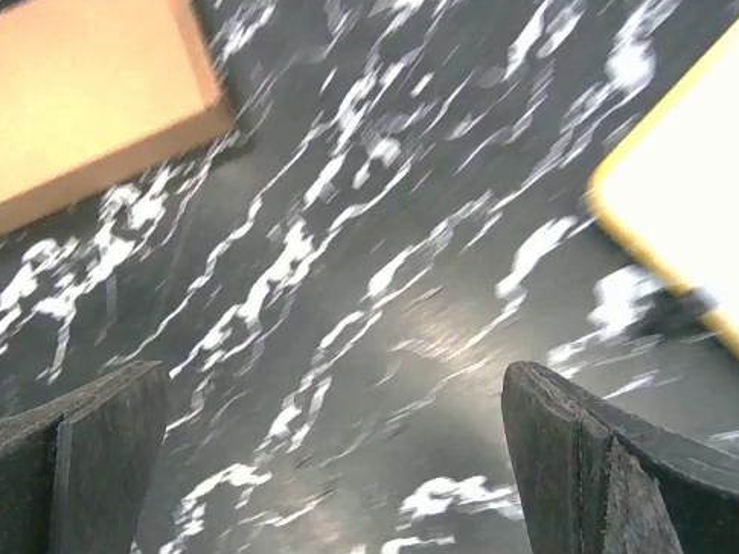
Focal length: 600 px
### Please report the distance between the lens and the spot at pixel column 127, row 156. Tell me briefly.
It's 36.6 cm away.

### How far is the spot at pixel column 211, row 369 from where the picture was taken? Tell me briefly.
About 34.9 cm.

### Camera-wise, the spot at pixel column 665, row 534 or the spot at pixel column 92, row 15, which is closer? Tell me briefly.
It looks like the spot at pixel column 665, row 534 is nearer.

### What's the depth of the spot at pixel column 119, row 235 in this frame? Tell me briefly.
It's about 37.9 cm away.

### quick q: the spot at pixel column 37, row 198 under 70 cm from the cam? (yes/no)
Yes

